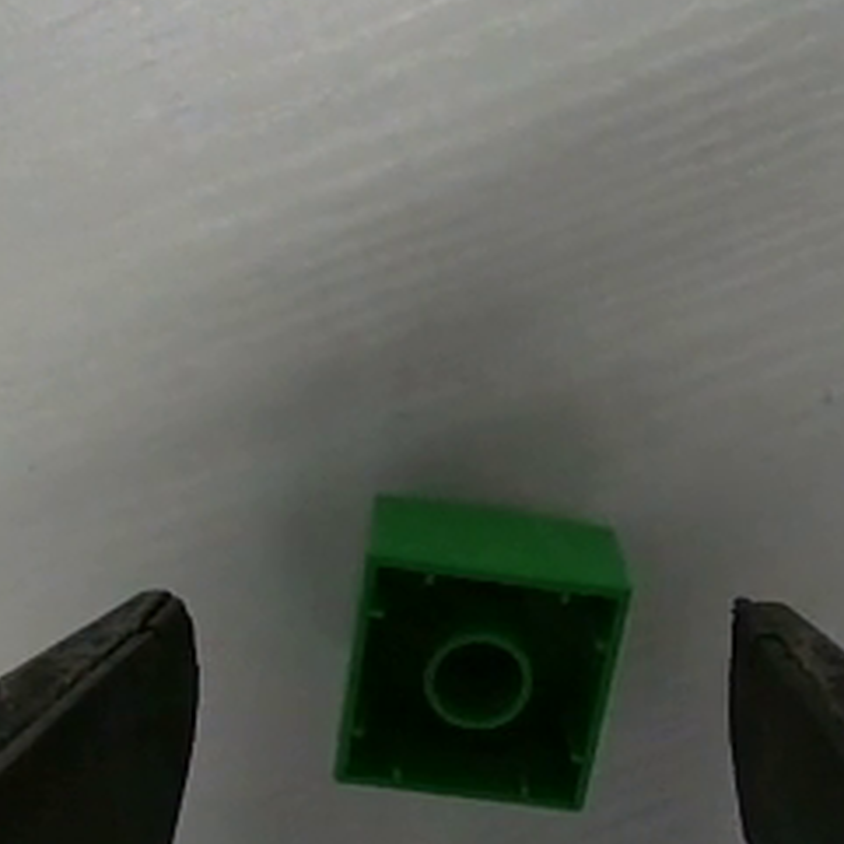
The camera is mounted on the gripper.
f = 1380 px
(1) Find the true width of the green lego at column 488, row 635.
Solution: 1.2 inches
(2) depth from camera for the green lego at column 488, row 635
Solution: 6.5 inches
